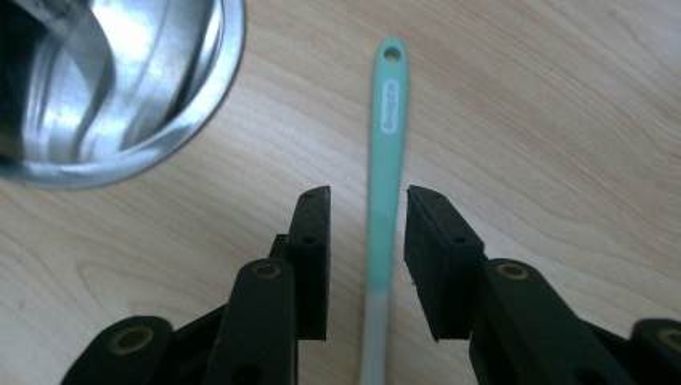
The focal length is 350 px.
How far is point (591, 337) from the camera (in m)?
0.052
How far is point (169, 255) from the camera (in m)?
0.147
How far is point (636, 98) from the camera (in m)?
0.156
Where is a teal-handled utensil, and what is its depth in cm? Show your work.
Location: (386, 151)
Edges: (366, 210), (396, 212)
Apparent size = sqrt((396 - 366)^2 + (212 - 210)^2) = 30 px
Physical size ≈ 1.3 cm
Depth = focal length * physical size / apparent size = 350 * 1.3 / 30 = 15.2 cm
